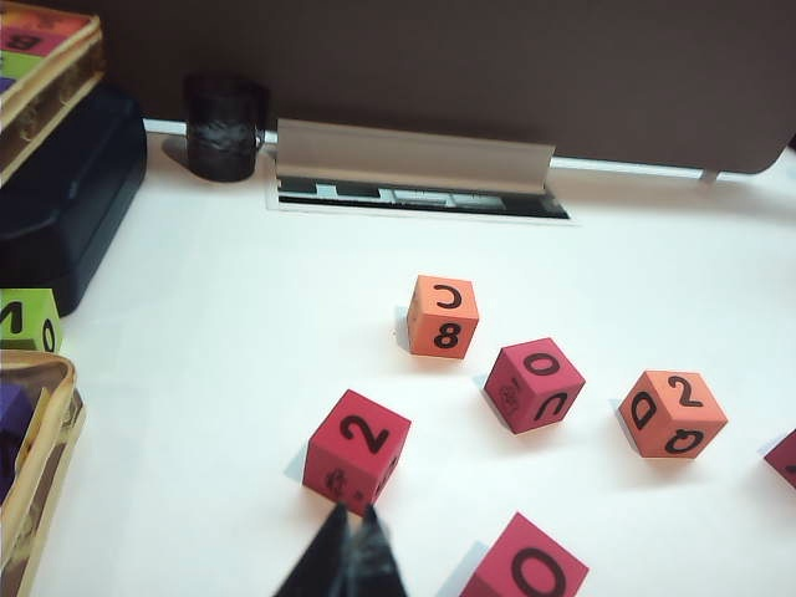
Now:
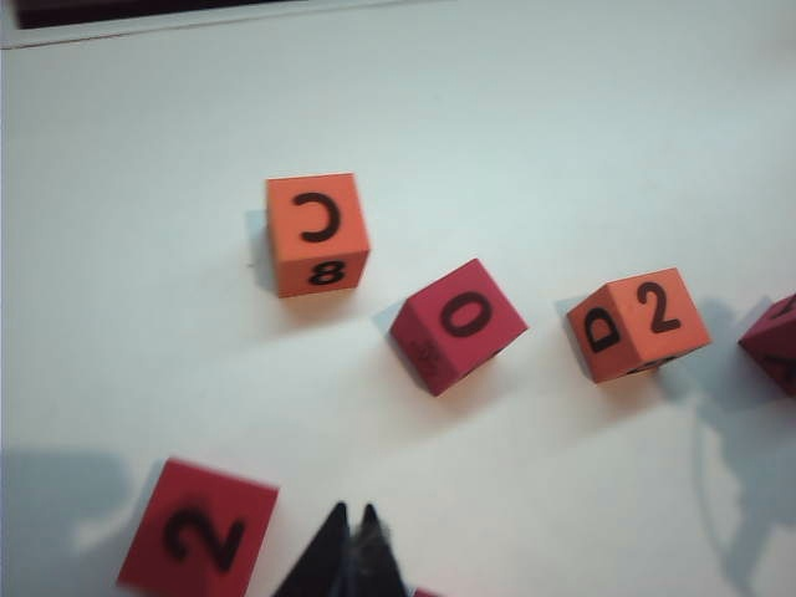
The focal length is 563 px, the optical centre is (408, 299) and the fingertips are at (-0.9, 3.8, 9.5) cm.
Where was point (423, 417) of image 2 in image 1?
[505, 445]
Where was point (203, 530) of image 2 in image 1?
[364, 428]
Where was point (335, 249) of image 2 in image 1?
[457, 314]
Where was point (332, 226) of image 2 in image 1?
[456, 303]
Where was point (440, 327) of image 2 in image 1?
[524, 367]
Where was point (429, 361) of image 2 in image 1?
[513, 398]
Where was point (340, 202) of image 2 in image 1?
[462, 292]
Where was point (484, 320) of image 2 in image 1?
[554, 369]
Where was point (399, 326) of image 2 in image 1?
[492, 378]
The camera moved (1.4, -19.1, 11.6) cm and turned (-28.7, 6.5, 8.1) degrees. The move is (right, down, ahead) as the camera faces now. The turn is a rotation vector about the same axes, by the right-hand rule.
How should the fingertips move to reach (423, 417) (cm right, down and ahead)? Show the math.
Same point in image 1: (505, 445)
Lens distortion: small
Corrected for the turn = (505, 445) rotated by (28.7, -6.5, -8.1) degrees = (438, 147)
Shift in y = 147 − 417 = -270 px
Pixels from centre = 147 − 299 = -152 px
Depth = (focal length × move down − pixels from centre × move ahead) ÷ shift = (563 × (-19.1) − (-152) × 11.6) ÷ (-270) = (-10753.3 − (-1763.2)) ÷ (-270) = -8990.1 ÷ (-270) = 33.3 cm
Right of the camera = (x − centre x) × depth ÷ focal length = (423 − 408) × 33.3 ÷ 563 = 0.9 cm
Down from the camera = (y − centre y) × depth ÷ focal length = (417 − 299) × 33.3 ÷ 563 = 7.0 cm
From the fingertips = (right, down, depth) − fingertips = (0.9, 7.0, 33.3) − (-0.9, 3.8, 9.5) = (1.8, 3.2, 23.8) cm
Would closing now pinch that exact spot? no
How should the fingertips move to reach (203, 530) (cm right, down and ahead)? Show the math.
Same point in image 1: (364, 428)
Lens distortion: small
Corrected for the turn = (364, 428) rotated by (28.7, -6.5, -8.1) degrees = (296, 150)
Shift in y = 150 − 530 = -380 px
Pixels from centre = 150 − 299 = -149 px
Depth = (focal length × move down − pixels from centre × move ahead) ÷ shift = (563 × (-19.1) − (-149) × 11.6) ÷ (-380) = (-10753.3 − (-1728.4)) ÷ (-380) = -9024.9 ÷ (-380) = 23.7 cm
Right of the camera = (x − centre x) × depth ÷ focal length = (203 − 408) × 23.7 ÷ 563 = -8.6 cm
Down from the camera = (y − centre y) × depth ÷ focal length = (530 − 299) × 23.7 ÷ 563 = 9.7 cm
From the fingertips = (right, down, depth) − fingertips = (-8.6, 9.7, 23.7) − (-0.9, 3.8, 9.5) = (-7.7, 5.9, 14.2) cm
Would closing now pinch that exact spot? no
